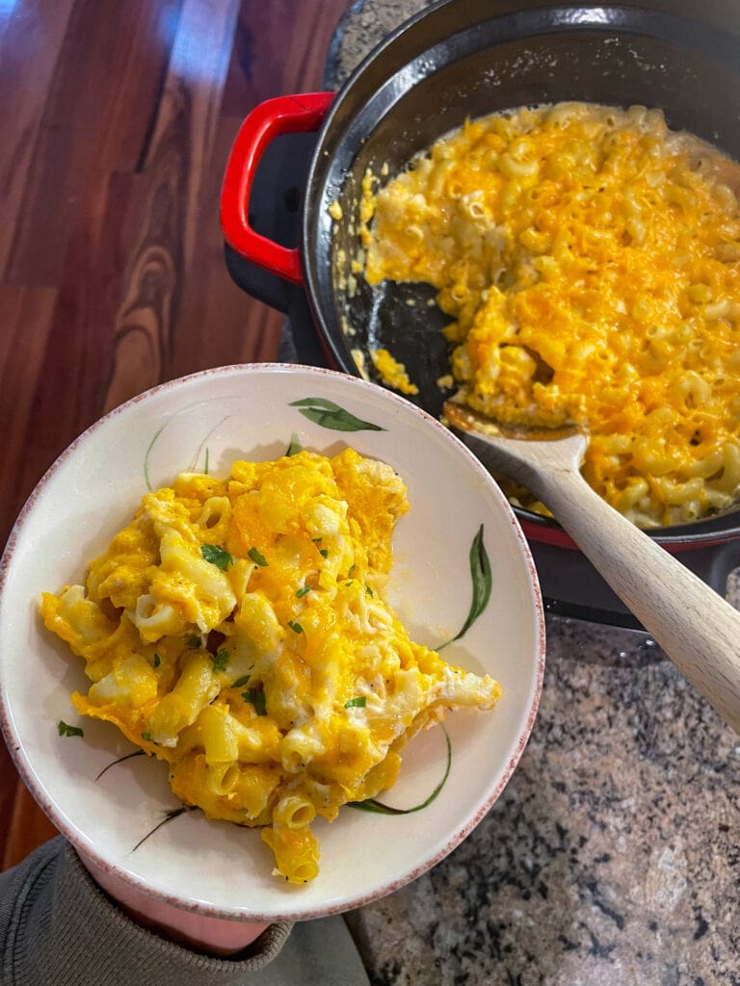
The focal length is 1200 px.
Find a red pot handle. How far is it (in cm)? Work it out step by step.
Pixel: (247, 168)
Edges: (249, 258), (282, 96)
Span in pixels = sqrt((282 - 249)**2 + (258 - 96)**2) = 165 px
Actual span ~ 9.0 cm
Depth = focal length * actual span / span in pixels = 1200 * 9.0 / 165 = 65.5 cm
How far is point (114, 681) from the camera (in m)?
0.50
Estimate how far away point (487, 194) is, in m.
0.75
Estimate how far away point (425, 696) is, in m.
0.51
